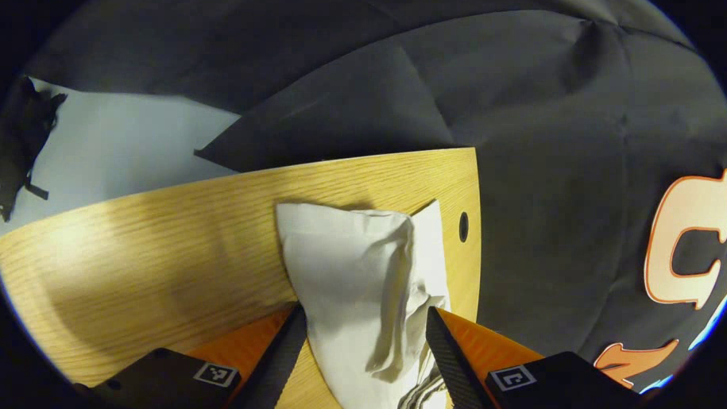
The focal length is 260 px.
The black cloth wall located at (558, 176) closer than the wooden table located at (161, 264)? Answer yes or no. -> No.
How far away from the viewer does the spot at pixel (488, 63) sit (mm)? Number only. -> 317
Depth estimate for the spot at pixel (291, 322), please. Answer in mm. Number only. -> 123
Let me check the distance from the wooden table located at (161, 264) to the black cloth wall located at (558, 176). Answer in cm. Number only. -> 56.1
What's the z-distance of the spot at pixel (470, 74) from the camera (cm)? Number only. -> 34.7
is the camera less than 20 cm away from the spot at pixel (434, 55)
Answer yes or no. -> No.
